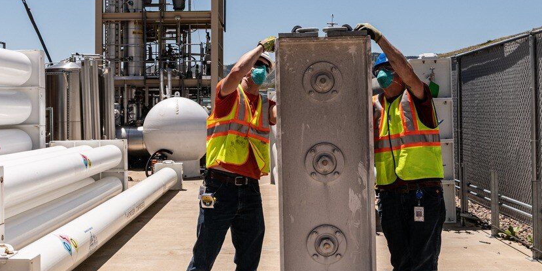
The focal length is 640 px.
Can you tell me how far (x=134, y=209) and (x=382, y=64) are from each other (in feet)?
16.2

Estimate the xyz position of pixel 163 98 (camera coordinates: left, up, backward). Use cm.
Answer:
(339, 117, -1999)

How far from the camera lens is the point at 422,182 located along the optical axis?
4.25 m

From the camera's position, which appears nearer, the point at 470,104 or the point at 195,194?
the point at 470,104

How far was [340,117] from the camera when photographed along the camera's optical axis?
3.43m

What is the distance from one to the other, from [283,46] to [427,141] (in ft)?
4.52

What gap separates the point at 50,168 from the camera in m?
7.05

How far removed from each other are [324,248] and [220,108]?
53.9 inches

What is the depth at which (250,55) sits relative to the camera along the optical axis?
12.9 ft

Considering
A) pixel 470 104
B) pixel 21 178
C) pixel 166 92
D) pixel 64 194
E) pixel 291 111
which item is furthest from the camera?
pixel 166 92

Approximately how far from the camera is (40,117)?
33.0ft

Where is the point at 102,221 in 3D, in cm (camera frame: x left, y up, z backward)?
(181, -92, -684)

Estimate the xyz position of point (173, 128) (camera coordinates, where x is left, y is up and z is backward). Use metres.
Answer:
(2.34, 0.16, -15.28)

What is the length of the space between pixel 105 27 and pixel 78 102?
511 inches

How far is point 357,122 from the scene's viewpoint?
135 inches

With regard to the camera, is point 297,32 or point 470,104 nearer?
point 297,32

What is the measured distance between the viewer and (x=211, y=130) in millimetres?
4437

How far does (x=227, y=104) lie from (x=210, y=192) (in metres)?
0.60

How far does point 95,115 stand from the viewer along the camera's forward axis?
1338cm

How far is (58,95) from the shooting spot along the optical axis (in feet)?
41.0

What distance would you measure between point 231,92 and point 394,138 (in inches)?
44.3

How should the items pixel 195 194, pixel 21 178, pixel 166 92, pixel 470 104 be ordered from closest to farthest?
pixel 21 178, pixel 470 104, pixel 195 194, pixel 166 92

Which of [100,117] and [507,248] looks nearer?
[507,248]
